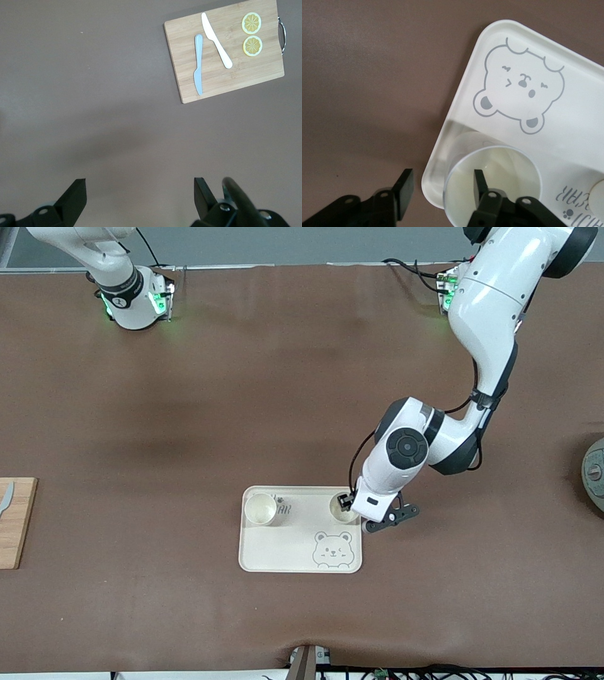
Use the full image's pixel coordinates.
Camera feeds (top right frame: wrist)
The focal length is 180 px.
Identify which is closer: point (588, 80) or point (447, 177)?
point (447, 177)

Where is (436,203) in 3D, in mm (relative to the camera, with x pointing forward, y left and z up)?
(209, 21, -101)

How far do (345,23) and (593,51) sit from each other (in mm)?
279

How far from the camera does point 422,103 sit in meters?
0.203

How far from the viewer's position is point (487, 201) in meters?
0.109

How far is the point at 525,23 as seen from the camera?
0.203 m

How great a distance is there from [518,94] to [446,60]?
9.0 cm

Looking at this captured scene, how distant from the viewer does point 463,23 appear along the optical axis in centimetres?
19.5

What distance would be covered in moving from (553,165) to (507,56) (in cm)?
15.0

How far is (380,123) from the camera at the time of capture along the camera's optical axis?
201mm

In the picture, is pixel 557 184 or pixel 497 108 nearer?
pixel 497 108

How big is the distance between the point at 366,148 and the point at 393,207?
0.408 ft

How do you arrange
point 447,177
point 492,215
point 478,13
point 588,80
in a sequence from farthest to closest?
point 588,80
point 478,13
point 447,177
point 492,215

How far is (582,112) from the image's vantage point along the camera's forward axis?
8.92 inches

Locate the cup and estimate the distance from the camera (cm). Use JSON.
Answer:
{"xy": [500, 175], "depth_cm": 20.1}

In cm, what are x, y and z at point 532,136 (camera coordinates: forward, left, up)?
(22.3, -9.6, -2.6)

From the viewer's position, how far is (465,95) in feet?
0.669

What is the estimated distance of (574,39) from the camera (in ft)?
0.699
